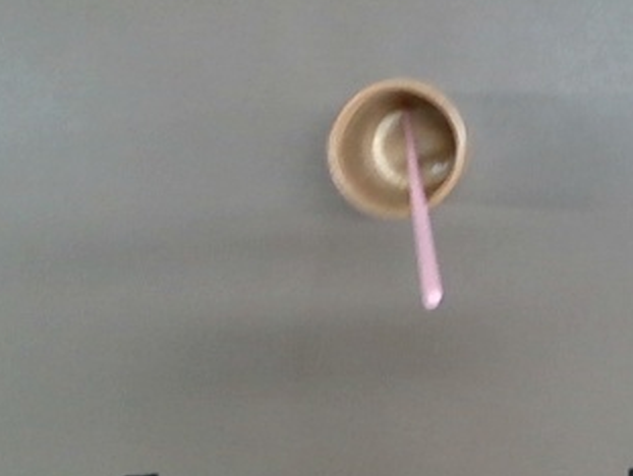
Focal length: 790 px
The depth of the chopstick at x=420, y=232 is 456mm.
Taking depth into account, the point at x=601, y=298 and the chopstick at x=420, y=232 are 194mm apart.
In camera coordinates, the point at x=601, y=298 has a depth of 566mm.
